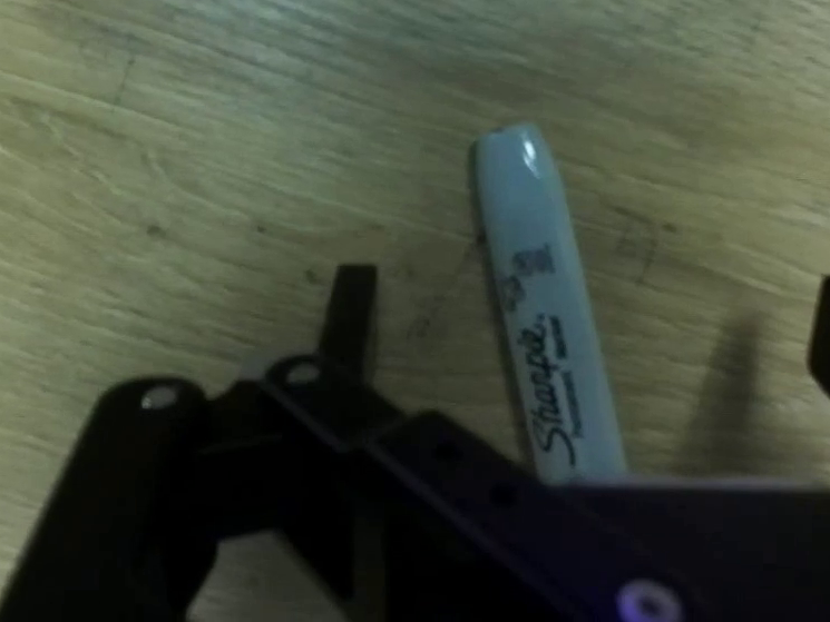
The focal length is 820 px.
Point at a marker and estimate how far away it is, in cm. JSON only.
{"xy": [549, 311], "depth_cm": 17.2}
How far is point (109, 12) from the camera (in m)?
0.18
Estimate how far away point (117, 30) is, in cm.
18.0
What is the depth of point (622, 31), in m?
0.19
